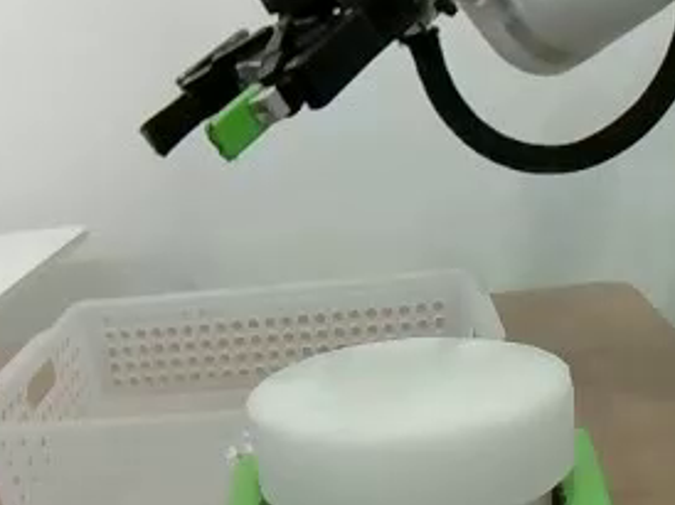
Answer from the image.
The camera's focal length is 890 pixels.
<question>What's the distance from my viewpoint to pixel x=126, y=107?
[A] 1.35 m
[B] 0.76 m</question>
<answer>[A] 1.35 m</answer>
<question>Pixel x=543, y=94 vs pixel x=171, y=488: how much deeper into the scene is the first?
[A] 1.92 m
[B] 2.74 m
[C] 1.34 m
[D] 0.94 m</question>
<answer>[D] 0.94 m</answer>
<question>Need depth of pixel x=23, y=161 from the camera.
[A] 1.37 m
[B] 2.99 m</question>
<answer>[A] 1.37 m</answer>
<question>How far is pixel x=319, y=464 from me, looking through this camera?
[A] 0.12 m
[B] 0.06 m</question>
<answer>[A] 0.12 m</answer>
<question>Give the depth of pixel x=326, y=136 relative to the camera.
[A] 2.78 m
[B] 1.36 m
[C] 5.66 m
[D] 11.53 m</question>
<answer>[B] 1.36 m</answer>
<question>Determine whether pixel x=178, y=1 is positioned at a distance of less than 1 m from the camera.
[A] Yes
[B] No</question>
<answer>[B] No</answer>
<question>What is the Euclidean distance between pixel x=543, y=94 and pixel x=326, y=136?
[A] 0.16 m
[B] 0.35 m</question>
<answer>[B] 0.35 m</answer>
